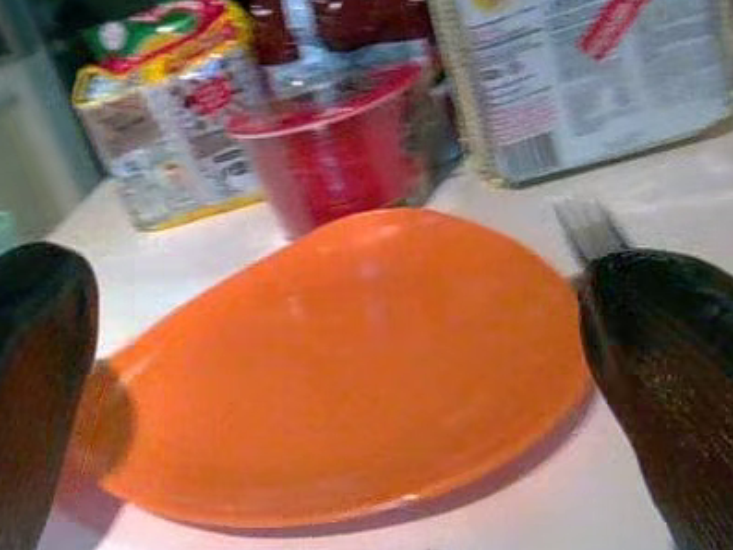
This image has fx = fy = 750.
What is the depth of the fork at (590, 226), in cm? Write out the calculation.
Actual span ≈ 2.6 cm
Opposite edges: (565, 239), (611, 216)
Span in pixels = √((611 - 565)² + (239 - 216)²) = 51 px
Distance from the camera = focal length · actual span / span in pixels = 750 · 2.6 / 51 = 38.2 cm
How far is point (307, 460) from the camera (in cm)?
28.0
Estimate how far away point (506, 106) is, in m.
0.416
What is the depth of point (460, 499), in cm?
24.2
